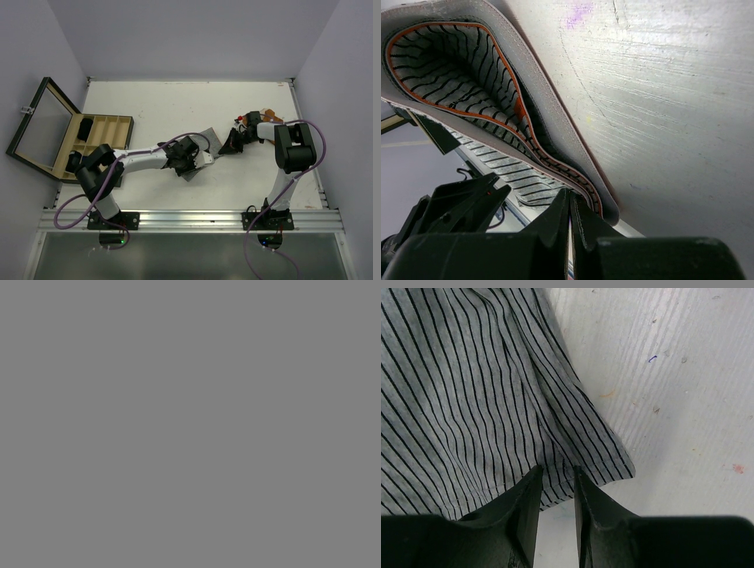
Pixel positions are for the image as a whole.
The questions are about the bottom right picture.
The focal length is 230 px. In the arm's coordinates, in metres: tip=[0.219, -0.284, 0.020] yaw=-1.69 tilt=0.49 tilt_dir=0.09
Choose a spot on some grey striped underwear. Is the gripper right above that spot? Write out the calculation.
Grey striped underwear: pixel (468, 393)
Spot straight below the gripper: (561, 460)
Gap right in the picture ≈ -0.058 m
Gap up in the picture ≈ 0.045 m
Picture right, in the arm's axes = (cos(yaw), sin(yaw)) = (cos(-1.69), sin(-1.69)) = (-0.119, -0.993)
Picture up, in the arm's axes = (-sin(yaw), cos(yaw)) = (0.993, -0.119)
Move = gap right · picture right + gap up · picture up = -0.058 · (-0.119, -0.993) + 0.045 · (0.993, -0.119) = (0.052, 0.052) m
Target = tip + move = (0.219, -0.284) + (0.052, 0.052) = (0.271, -0.232) m
Distance to move = √(0.052² + 0.052²) = 0.074 m
Lined up (within 0.02 m)? 0.074 ≥ 0.02, so no
